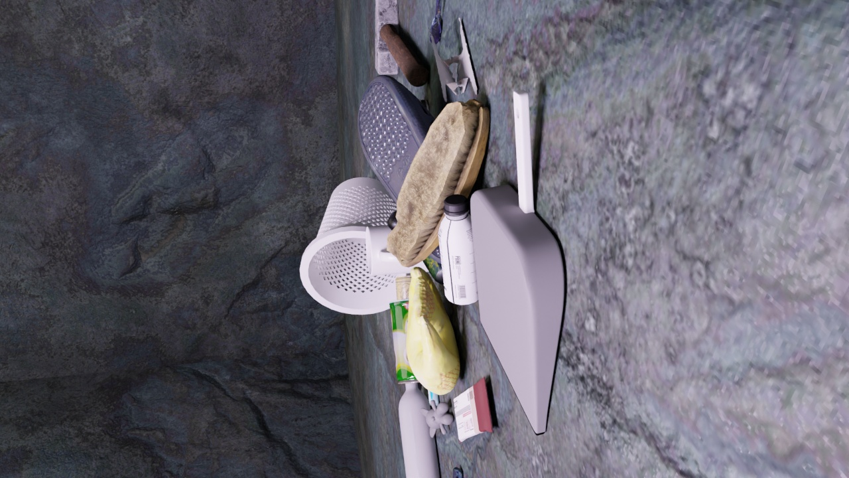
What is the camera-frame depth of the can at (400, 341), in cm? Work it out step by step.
Opposite edges: (397, 301), (406, 382)
True size across the view ≈ 11.8 cm
Apparent size = √((406 − 397)² + (382 − 301)²) = 81 px
Focal length ≈ 610 px
Depth = focal length × true size / apparent size = 610 × 11.8 / 81 = 88.9 cm
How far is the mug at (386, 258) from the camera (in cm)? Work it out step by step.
Opposite edges: (386, 225), (386, 274)
True size across the view ≈ 7.1 cm
Apparent size = 274 − 225 = 49 px
Depth = focal length × true size / apparent size = 610 × 7.1 / 49 = 88.4 cm
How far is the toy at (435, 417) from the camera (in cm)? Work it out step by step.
Opposite edges: (432, 400), (444, 434)
True size across the view ≈ 5.1 cm
Apparent size = √((444 − 432)² + (434 − 400)²) = 36 px
Depth = focal length × true size / apparent size = 610 × 5.1 / 36 = 86.4 cm
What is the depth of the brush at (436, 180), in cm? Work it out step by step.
Opposite edges: (475, 100), (401, 265)
True size across the view ≈ 18.4 cm
Apparent size = √((475 − 401)² + (265 − 100)²) = 181 px
Depth = focal length × true size / apparent size = 610 × 18.4 / 181 = 62.0 cm
